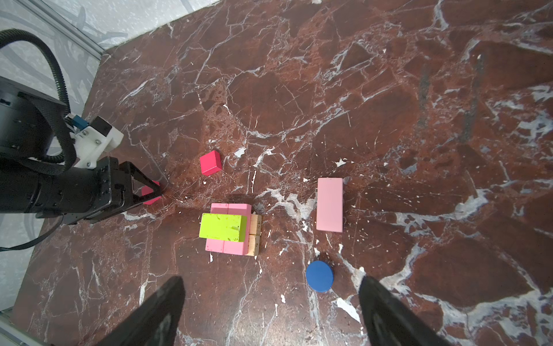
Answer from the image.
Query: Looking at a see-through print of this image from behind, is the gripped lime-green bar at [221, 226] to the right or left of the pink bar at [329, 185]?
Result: Right
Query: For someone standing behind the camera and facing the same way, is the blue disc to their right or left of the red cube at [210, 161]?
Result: Right
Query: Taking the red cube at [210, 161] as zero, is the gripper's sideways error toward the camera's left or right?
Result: Right
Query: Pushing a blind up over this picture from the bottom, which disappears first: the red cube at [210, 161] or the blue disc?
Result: The blue disc
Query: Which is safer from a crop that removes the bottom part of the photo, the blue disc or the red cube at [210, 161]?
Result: The red cube
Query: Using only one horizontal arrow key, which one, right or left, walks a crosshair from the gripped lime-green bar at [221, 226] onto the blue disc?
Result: Right
